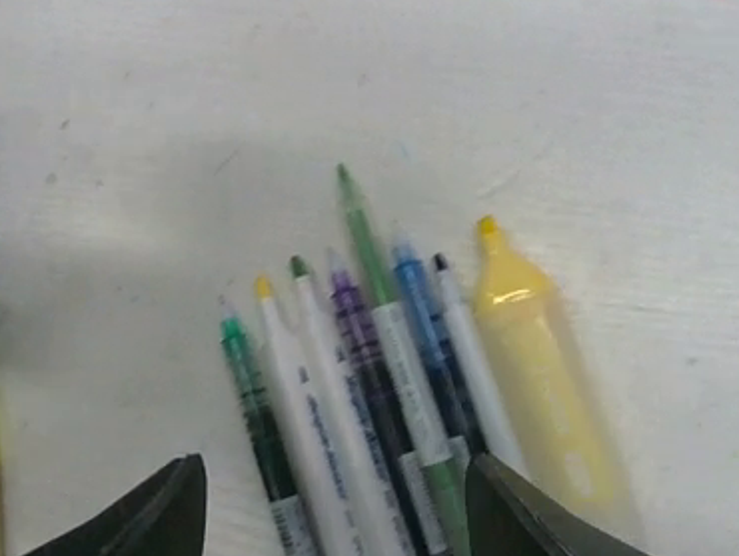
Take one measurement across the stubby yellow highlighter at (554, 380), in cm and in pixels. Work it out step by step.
Actual size ≈ 2.4 cm
Edges: (505, 398), (585, 369)
Apparent size = √((585 − 505)² + (398 − 369)²) = 85 px
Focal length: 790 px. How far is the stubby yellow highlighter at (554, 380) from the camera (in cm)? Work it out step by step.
Depth = focal length × actual size ÷ apparent size = 790 × 2.4 ÷ 85 = 22.3 cm
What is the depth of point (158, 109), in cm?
25.6
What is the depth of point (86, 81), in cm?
26.1
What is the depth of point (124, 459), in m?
0.25
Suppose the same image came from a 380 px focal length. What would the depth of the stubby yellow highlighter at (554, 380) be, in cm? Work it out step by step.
Depth = focal length × actual size ÷ apparent size = 380 × 2.4 ÷ 85 = 10.7 cm
